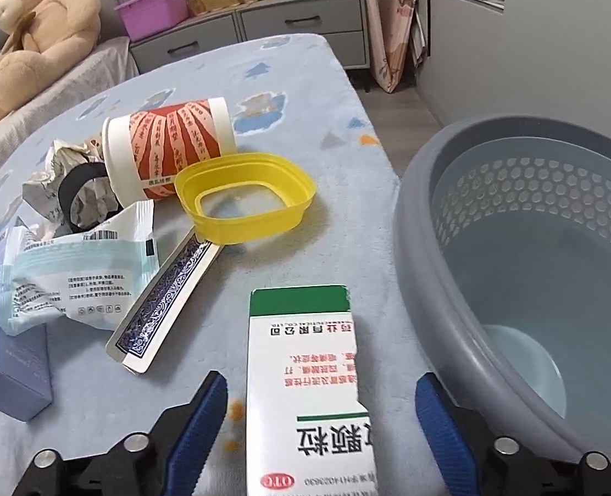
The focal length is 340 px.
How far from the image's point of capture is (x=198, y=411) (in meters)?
0.084

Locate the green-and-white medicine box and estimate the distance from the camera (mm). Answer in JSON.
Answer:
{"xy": [307, 401], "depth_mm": 93}

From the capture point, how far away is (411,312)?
126 mm

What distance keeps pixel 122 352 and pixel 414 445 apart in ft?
0.415

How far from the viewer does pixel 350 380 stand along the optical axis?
9.6 cm

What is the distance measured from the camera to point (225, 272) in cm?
17.1

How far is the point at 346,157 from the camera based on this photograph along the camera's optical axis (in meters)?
0.223

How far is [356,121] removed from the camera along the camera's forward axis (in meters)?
0.257

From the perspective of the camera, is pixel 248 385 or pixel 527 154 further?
pixel 527 154

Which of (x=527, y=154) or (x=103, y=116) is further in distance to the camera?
(x=103, y=116)

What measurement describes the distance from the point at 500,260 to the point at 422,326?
0.708 feet

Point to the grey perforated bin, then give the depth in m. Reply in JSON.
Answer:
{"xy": [596, 280], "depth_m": 0.235}

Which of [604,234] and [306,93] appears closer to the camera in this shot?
[604,234]

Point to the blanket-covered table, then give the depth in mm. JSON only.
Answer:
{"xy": [299, 105], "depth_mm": 294}

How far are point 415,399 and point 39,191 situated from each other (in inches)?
9.76

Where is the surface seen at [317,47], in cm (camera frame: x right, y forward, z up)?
(1.3, 43.3, 29.6)

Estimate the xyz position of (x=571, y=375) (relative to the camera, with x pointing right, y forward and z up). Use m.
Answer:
(0.302, 0.273, -0.134)

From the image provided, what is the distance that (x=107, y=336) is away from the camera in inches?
6.15

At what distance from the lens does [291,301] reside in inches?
4.61
